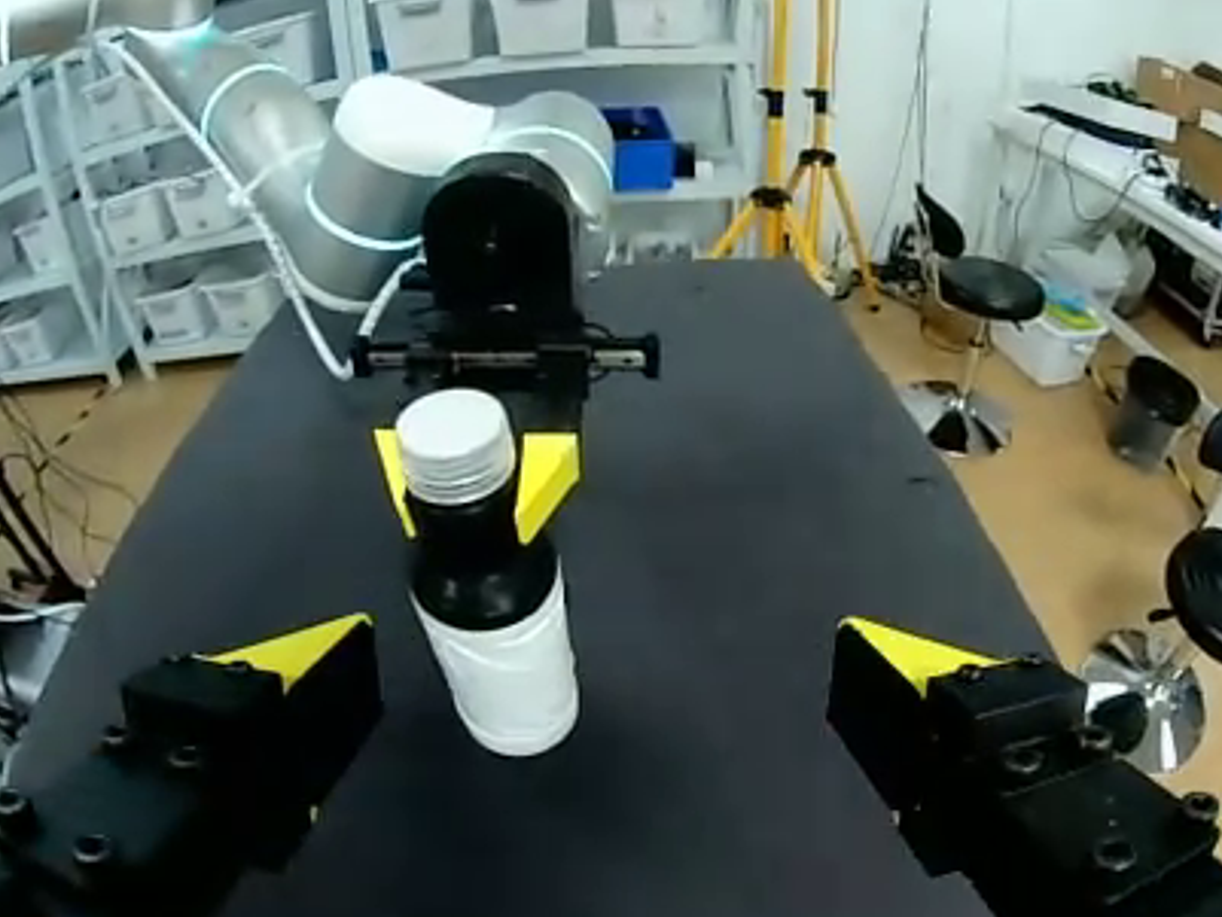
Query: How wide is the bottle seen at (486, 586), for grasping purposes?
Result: 2.3 in
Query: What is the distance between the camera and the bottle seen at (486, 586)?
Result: 8.9 in
